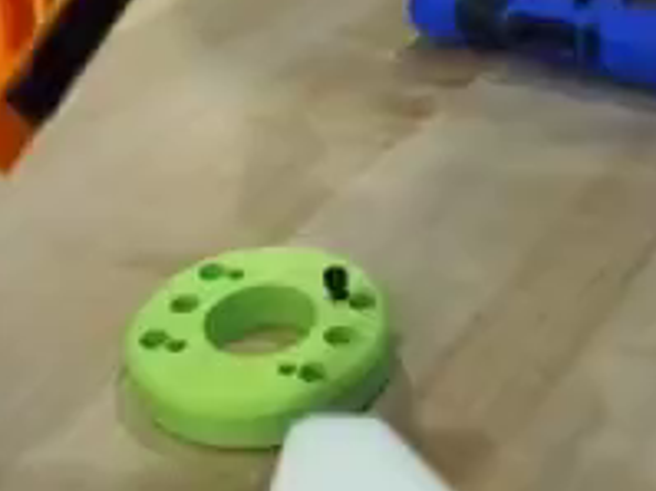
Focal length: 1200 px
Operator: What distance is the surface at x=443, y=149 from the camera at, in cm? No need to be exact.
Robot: 54 centimetres.
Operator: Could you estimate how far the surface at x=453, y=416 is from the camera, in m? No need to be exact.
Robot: 0.40 metres.
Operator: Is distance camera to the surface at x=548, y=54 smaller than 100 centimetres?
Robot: Yes.
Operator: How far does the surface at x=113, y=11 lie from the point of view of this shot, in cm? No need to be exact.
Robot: 22 centimetres.
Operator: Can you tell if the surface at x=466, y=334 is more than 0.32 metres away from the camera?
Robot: Yes.
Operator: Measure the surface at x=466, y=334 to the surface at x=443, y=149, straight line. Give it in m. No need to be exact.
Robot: 0.13 metres.
